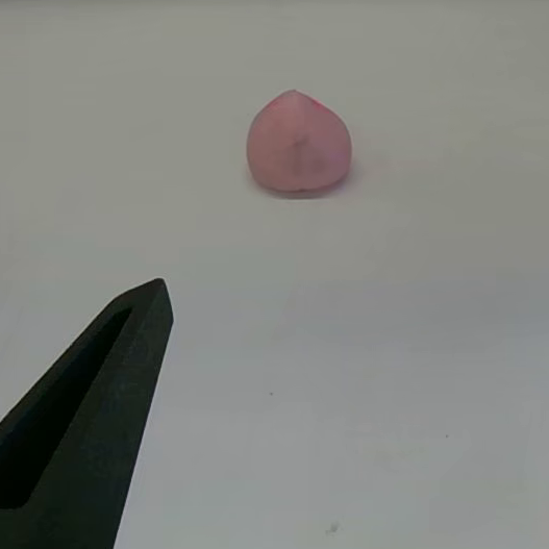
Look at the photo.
**How far does the peach lie from the point of view of this shot in centimetres?**
roughly 39.5 cm

**Hey, how wide's the peach in centimetres?**
roughly 6.4 cm

